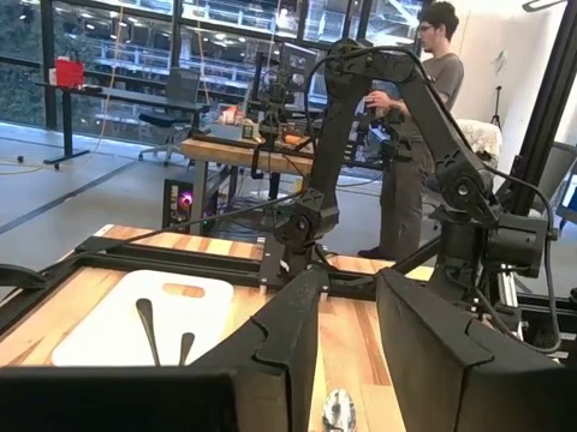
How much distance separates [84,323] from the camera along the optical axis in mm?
418

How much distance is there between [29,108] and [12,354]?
4931 mm

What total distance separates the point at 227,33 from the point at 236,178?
1.93m

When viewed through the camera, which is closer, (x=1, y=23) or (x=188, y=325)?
(x=188, y=325)

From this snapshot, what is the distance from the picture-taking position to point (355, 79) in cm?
56.2

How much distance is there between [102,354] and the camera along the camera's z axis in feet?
1.47

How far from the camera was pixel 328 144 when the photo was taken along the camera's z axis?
607 mm

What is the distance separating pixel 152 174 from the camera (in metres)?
4.16

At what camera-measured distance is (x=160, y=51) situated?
13.599 feet

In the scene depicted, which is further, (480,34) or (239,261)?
(480,34)

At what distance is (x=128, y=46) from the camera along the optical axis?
415.8 centimetres

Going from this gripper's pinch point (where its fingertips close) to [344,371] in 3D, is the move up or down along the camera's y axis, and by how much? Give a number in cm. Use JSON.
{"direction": "down", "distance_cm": 18.8}

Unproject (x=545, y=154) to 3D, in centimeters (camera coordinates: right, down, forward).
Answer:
(42.3, -10.2, 60.8)

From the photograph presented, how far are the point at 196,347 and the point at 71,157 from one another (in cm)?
442.8

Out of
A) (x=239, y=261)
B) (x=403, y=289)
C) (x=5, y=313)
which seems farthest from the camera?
(x=239, y=261)

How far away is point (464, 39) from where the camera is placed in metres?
4.12

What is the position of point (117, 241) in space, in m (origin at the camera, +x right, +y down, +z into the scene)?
(-0.319, 0.049, 0.753)

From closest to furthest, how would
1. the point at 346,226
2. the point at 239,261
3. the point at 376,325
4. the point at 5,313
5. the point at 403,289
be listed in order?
the point at 403,289 → the point at 5,313 → the point at 376,325 → the point at 239,261 → the point at 346,226

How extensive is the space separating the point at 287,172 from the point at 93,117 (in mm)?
3484

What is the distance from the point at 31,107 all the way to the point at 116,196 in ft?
6.43

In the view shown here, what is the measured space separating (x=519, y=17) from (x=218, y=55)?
3.23 metres

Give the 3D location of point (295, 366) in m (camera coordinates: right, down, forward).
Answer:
(0.001, 0.024, 0.061)

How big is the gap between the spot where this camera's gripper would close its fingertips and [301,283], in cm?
2.0

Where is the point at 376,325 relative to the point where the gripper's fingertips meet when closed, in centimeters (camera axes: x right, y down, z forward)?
(12.7, 16.0, 51.9)

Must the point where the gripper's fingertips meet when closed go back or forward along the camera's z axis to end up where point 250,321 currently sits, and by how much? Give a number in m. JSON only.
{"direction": "back", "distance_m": 0.033}

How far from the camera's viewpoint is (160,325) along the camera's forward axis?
0.53 metres

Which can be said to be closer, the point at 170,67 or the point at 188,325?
the point at 188,325
